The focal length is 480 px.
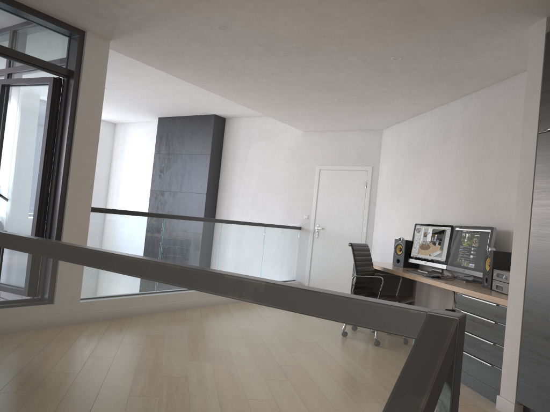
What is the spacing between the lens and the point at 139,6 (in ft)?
12.2

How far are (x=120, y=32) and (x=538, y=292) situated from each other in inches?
156

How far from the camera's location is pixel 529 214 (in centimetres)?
319

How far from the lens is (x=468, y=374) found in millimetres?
3728

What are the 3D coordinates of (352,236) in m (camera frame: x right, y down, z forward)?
(1.20, 0.47, 7.39)

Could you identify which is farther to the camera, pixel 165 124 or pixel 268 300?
pixel 165 124

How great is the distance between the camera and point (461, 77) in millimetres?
4590

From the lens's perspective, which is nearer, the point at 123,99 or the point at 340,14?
the point at 340,14

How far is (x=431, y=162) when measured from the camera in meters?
5.72

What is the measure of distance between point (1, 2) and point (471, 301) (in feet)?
14.4

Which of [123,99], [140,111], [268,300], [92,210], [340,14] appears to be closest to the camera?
[268,300]

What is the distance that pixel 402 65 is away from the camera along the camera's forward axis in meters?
4.42

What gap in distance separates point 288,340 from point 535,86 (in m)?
3.08

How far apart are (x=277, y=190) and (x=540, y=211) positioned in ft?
17.7

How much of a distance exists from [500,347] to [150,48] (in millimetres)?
4001

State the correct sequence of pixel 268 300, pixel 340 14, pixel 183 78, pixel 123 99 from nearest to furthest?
pixel 268 300 → pixel 340 14 → pixel 183 78 → pixel 123 99

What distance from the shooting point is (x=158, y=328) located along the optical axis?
3.89 ft

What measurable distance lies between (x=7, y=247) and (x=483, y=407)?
314 cm

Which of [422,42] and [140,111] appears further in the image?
[140,111]

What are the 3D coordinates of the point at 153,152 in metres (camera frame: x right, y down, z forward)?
(-2.56, -1.14, 10.05)

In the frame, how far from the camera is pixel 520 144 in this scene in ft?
13.9

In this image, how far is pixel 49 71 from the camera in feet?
13.8

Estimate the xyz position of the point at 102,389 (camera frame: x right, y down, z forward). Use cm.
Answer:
(-46, 49, 128)
